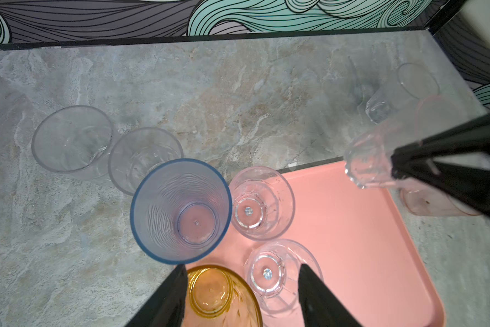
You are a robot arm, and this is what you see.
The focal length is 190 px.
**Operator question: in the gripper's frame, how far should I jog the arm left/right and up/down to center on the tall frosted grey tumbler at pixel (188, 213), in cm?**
Shift 8.4 cm to the left and 10.6 cm down.

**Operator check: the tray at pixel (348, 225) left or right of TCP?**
Right, as far as I can tell.

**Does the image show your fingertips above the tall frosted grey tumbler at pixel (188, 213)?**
No.

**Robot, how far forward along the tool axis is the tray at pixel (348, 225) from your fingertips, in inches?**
7.0 in more.

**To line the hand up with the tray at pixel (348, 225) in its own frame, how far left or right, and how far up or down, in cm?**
The sideways and vertical offset from the gripper's axis to the tray at pixel (348, 225) is 18.1 cm to the right and 14.3 cm down.

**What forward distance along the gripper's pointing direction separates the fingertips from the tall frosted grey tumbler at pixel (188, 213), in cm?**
16.3 cm.

